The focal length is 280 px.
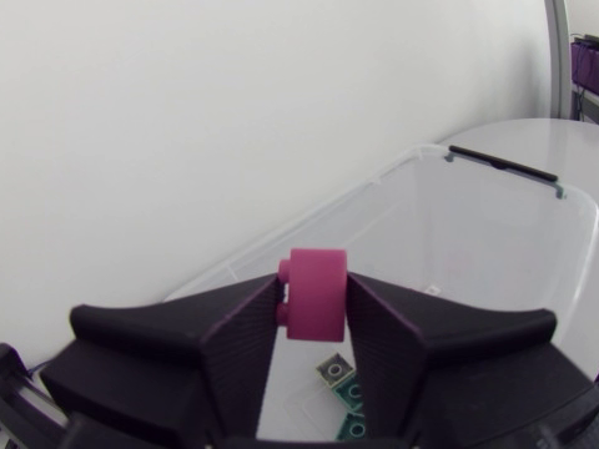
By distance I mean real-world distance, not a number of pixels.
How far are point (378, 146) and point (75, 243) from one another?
58.5 cm

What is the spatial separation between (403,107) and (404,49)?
12.8 cm

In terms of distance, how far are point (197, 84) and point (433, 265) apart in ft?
1.29

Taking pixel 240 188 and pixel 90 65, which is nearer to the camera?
pixel 90 65

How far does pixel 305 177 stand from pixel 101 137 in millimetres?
342

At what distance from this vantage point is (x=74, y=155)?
0.978 ft

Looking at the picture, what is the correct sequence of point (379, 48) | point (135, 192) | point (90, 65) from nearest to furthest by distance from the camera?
1. point (90, 65)
2. point (135, 192)
3. point (379, 48)

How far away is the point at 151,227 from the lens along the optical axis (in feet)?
1.31

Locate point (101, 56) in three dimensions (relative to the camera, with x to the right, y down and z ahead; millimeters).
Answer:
(-270, -216, 260)

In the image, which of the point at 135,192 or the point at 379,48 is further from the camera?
the point at 379,48

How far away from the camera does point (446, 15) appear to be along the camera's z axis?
0.47m

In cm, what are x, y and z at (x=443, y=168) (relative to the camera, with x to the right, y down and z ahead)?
(13.3, -5.0, 23.4)

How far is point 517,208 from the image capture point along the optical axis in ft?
0.61

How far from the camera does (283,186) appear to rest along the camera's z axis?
480 mm

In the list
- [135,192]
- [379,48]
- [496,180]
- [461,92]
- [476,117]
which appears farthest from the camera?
[476,117]

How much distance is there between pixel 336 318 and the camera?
0.300 ft

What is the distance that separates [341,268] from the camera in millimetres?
93

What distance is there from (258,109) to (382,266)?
0.963ft

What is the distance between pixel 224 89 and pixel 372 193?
323mm

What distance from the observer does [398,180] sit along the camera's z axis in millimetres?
530

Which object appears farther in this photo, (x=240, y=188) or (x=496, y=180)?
(x=240, y=188)

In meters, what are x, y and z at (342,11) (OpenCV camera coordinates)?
(0.070, -0.362, 0.379)

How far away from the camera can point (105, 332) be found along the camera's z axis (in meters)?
0.04
